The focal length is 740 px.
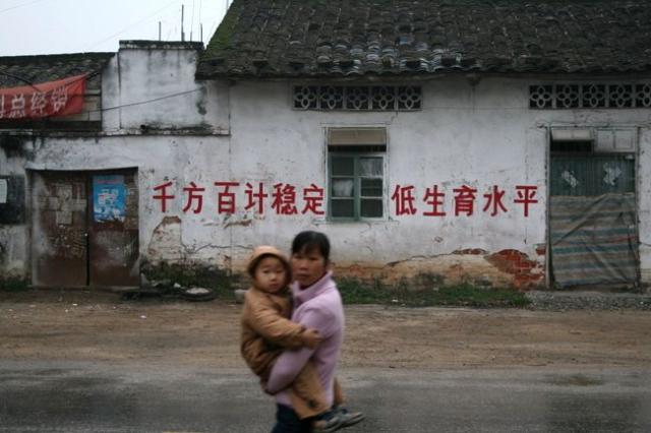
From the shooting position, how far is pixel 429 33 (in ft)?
41.7

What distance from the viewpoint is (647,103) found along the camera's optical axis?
1184cm

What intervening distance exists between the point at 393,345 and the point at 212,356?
2078 millimetres

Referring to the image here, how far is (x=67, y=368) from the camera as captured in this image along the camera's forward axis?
23.0ft

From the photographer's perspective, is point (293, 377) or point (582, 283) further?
point (582, 283)

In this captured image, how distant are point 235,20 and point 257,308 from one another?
35.9 feet

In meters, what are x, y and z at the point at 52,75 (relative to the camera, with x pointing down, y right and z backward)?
(-2.43, -4.71, -12.80)

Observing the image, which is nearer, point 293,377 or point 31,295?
point 293,377

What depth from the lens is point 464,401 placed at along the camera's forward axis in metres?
5.82

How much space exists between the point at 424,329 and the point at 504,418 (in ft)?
13.3

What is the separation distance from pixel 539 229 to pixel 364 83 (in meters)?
3.67

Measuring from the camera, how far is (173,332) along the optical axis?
361 inches

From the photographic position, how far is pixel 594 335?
29.6ft

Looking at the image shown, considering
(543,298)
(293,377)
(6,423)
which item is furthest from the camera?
(543,298)

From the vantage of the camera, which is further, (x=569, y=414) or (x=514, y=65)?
(x=514, y=65)

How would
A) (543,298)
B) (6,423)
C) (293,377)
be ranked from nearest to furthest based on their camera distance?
(293,377)
(6,423)
(543,298)

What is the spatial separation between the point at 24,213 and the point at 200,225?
3.04 m

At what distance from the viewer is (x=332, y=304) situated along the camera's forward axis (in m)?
3.29

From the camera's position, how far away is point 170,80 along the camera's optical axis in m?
12.2

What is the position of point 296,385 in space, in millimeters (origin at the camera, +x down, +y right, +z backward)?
(759, -130, -3320)

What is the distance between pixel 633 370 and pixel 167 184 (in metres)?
7.85

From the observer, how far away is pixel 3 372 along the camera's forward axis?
684 cm

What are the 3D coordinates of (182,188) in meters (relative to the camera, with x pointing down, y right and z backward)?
(-0.46, -2.36, -12.27)
